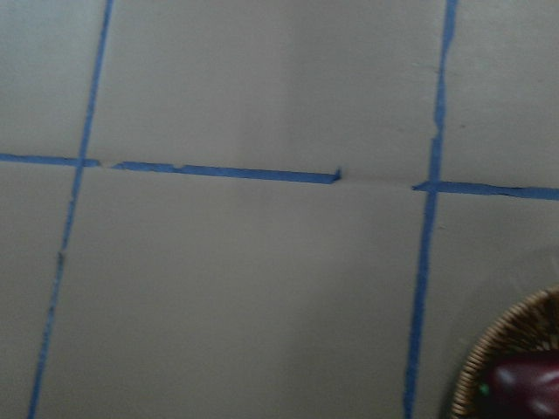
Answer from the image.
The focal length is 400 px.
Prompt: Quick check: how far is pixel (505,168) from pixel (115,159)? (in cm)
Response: 40.7

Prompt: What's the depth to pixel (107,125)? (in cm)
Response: 48.0

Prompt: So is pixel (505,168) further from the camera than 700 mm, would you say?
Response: no

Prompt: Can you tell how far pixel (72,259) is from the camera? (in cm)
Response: 46.7

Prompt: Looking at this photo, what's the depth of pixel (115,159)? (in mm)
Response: 470

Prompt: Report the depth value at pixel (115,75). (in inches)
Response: 19.2

